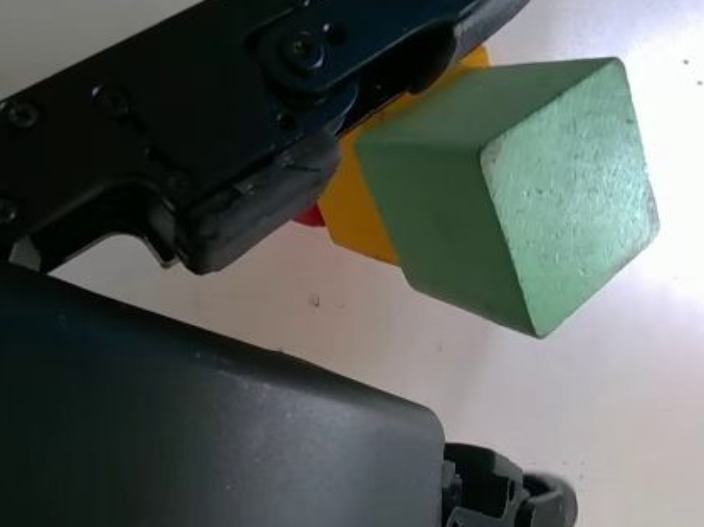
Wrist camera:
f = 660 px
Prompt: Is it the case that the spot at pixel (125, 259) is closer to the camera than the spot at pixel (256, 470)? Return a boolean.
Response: False

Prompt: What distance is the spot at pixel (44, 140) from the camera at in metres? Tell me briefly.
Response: Around 0.075 m.

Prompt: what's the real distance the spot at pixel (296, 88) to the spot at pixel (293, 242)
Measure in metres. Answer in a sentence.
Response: It comes to 0.184 m.

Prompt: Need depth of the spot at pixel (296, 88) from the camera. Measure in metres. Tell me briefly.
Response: Roughly 0.088 m from the viewpoint.

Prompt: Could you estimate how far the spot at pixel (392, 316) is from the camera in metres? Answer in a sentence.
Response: It's 0.300 m away.

